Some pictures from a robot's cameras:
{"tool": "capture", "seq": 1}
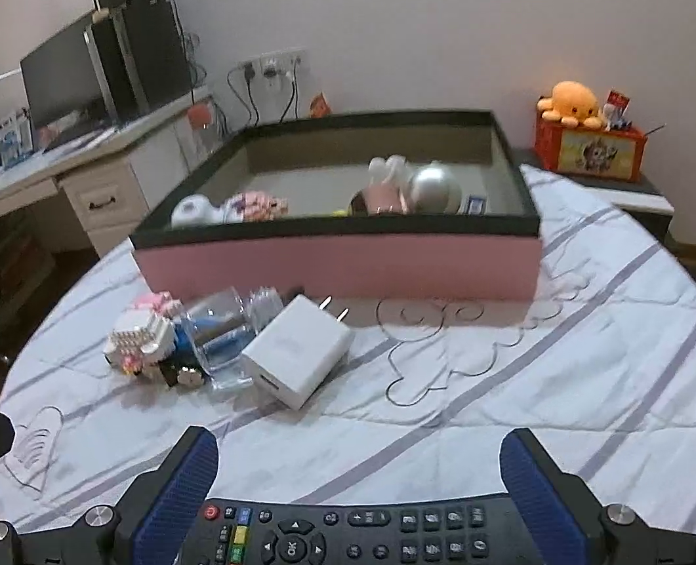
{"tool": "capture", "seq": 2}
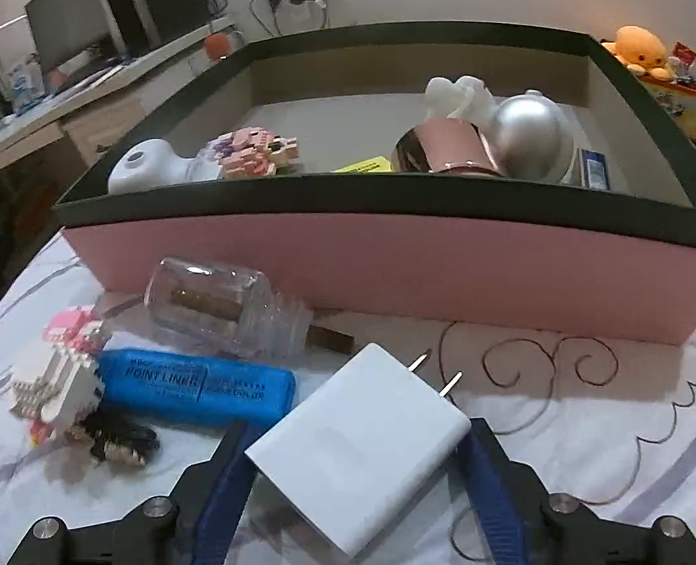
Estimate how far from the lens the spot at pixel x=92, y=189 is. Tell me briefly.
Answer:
About 18.0cm.
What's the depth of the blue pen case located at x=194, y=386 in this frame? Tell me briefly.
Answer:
Maybe 13.0cm.
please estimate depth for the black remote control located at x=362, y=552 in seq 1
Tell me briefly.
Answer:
Somewhere near 12.6cm.
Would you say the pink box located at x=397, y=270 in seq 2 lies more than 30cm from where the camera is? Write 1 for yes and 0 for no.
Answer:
0
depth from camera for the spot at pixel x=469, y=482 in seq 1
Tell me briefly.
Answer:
Around 15.2cm.
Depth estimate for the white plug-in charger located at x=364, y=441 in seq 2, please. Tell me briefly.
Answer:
9.5cm from the camera.
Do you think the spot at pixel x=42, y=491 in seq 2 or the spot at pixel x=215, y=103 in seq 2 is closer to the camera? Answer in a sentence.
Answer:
The nearer one is the spot at pixel x=42, y=491 in seq 2.
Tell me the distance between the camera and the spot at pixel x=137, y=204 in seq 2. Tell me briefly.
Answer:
Somewhere near 14.2cm.
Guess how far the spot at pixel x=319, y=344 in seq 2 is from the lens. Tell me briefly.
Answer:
I'd estimate 14.3cm.
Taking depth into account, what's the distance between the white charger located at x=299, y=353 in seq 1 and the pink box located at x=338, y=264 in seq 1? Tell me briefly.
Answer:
It's about 6.8cm.
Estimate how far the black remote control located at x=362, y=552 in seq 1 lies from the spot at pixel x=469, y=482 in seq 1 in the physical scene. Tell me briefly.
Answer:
It's about 5.6cm.
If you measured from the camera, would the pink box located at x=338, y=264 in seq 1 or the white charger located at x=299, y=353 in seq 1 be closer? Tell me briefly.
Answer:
The white charger is closer to the camera.
